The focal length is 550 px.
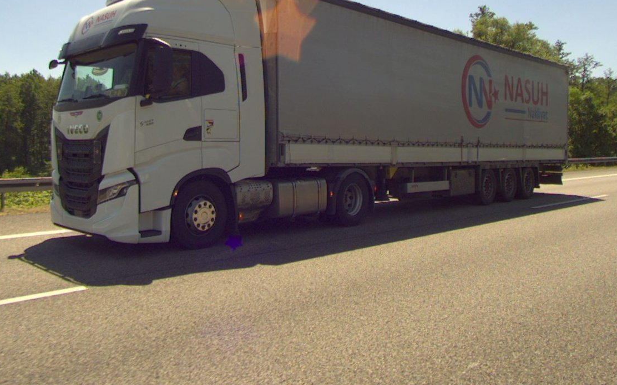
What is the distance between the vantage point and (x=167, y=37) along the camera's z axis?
24.3 feet

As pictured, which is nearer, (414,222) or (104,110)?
(104,110)

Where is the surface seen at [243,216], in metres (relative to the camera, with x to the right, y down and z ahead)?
(-1.02, 0.37, 8.57)

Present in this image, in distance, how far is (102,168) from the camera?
8.30 m

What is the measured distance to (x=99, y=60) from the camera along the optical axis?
345 inches

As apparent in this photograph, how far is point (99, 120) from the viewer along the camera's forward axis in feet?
27.0

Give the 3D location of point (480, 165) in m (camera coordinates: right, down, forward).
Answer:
(4.31, -0.70, 14.68)

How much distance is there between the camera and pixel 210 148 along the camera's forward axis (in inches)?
314

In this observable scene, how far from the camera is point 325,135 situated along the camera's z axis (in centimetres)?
990

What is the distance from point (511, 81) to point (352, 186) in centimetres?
731

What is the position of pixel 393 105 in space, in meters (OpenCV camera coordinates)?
(1.71, -1.71, 11.39)

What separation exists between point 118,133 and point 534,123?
505 inches

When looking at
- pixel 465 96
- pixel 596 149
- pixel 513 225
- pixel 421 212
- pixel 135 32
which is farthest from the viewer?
pixel 596 149

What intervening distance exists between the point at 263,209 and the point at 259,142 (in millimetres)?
1159

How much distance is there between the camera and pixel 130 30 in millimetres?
7968

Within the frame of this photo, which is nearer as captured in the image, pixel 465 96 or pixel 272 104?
pixel 272 104

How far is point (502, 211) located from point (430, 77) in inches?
131

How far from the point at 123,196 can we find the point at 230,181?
6.61 ft

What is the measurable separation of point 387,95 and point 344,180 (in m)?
2.08

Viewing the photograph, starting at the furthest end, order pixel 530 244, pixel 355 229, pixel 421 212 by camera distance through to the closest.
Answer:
pixel 421 212 > pixel 355 229 > pixel 530 244

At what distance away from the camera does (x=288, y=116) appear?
925 cm

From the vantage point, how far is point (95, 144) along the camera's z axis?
8.32m

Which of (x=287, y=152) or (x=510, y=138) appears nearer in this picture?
(x=287, y=152)
